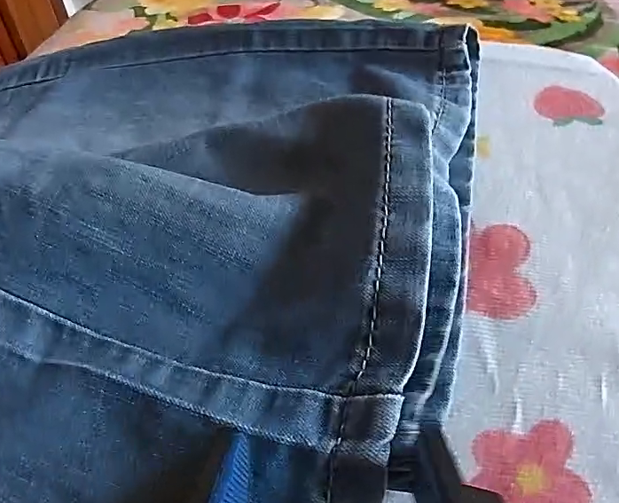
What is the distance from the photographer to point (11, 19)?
1199 millimetres

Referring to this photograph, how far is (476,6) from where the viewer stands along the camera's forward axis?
884 mm

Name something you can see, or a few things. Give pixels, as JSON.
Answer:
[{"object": "jeans", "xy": [66, 279]}, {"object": "white flowered sheet", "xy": [582, 279]}]

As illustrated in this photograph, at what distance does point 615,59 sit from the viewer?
0.695 metres

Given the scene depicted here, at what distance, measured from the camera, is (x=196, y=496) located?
8.7 cm

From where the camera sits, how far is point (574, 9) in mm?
873

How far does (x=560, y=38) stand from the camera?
76.3 cm
